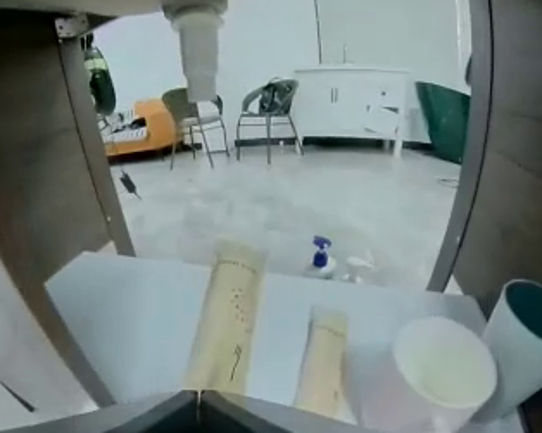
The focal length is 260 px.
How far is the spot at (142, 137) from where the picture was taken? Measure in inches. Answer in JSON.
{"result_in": 101.0}
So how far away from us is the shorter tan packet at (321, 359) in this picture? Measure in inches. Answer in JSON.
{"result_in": 9.5}
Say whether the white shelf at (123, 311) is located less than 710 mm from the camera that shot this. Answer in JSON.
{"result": true}
